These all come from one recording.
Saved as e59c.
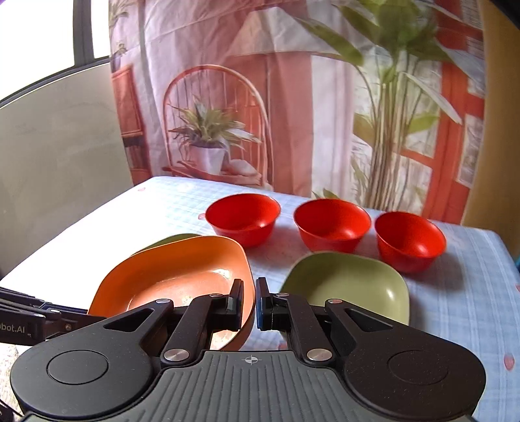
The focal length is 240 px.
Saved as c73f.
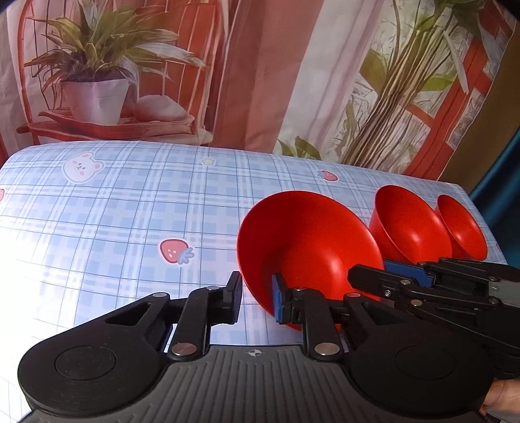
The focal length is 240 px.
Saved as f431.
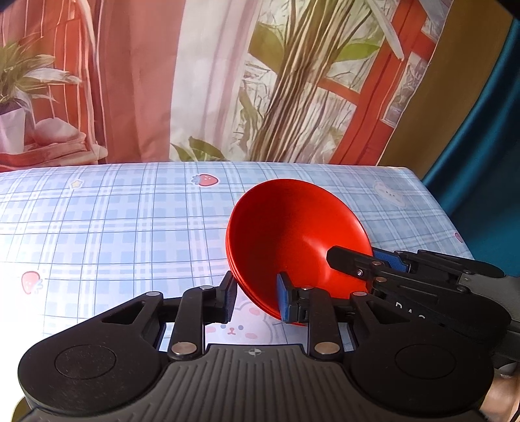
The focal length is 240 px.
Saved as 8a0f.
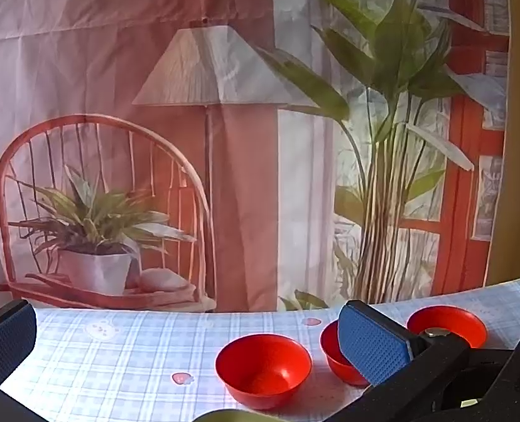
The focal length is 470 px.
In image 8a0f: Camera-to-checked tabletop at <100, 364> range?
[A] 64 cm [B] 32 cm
[A]
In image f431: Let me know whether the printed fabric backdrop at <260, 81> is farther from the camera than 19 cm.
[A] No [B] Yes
[B]
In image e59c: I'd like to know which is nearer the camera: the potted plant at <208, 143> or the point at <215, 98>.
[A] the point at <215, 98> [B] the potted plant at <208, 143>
[A]
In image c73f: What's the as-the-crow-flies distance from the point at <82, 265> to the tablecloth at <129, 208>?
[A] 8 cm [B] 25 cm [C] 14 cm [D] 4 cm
[A]
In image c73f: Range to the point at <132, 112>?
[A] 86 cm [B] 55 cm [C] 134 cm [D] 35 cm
[D]
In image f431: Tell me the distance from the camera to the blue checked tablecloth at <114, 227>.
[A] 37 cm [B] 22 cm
[B]
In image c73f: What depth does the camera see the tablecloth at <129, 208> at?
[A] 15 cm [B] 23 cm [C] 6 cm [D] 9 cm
[B]
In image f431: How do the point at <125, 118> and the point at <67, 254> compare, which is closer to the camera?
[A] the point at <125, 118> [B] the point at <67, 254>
[B]
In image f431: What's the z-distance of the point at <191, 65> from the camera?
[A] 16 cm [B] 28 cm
[B]
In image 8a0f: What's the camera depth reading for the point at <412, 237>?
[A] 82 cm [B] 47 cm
[A]
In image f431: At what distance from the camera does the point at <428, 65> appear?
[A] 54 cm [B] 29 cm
[B]
